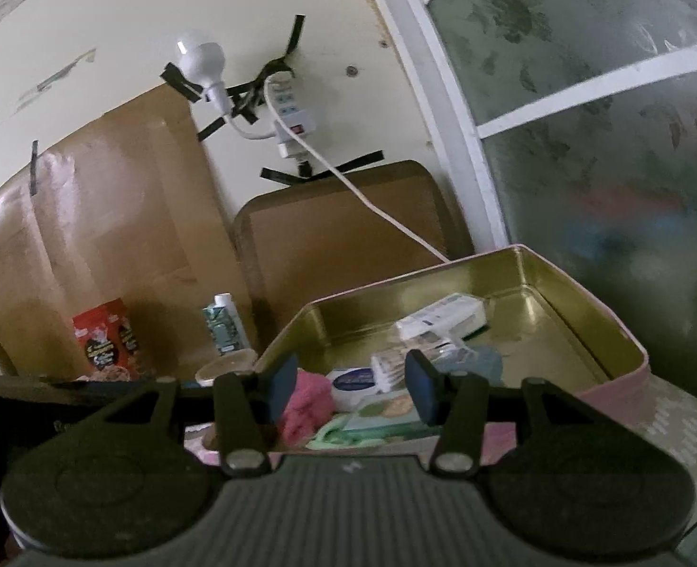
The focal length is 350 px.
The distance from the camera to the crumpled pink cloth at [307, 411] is 28 centimeters.
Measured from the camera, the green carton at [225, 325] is 54 centimeters away.
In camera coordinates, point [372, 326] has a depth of 48 centimeters.
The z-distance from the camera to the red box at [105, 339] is 48 centimeters.
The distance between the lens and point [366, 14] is 55 centimeters.
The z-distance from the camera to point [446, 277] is 44 centimeters.
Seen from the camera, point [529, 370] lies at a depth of 27 centimeters.
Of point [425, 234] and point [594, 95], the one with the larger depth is point [425, 234].
